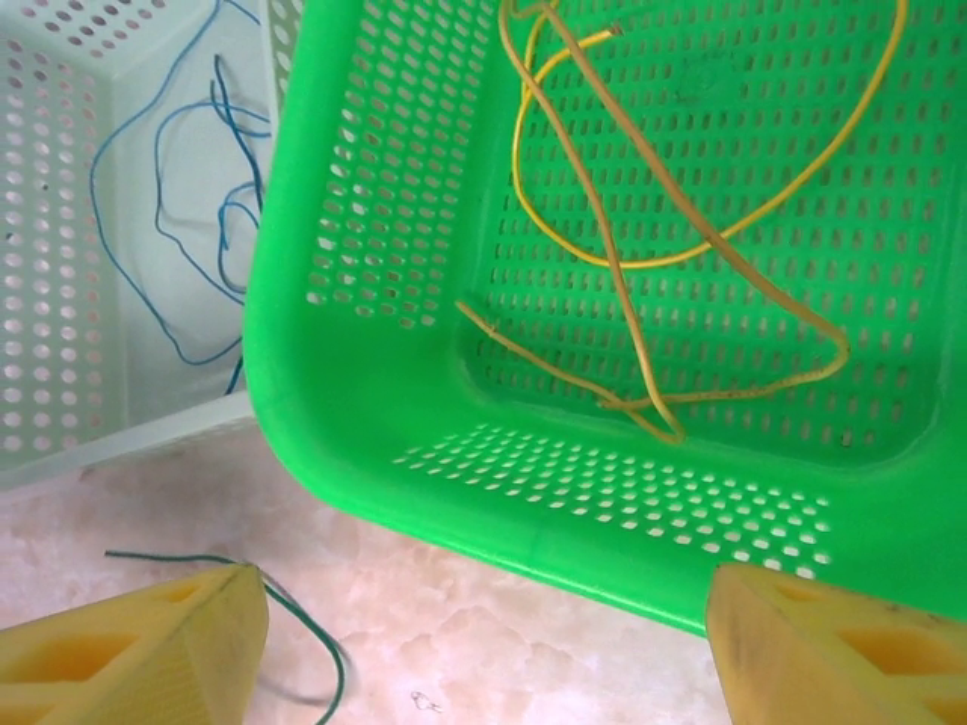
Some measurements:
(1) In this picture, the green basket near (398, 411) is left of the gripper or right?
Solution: Left.
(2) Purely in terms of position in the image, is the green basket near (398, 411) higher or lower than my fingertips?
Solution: Higher.
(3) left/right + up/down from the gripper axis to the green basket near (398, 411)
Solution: 3.4 centimetres left / 4.7 centimetres down.
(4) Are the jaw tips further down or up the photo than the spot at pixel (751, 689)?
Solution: Up.
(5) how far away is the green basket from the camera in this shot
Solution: 23.9 centimetres.
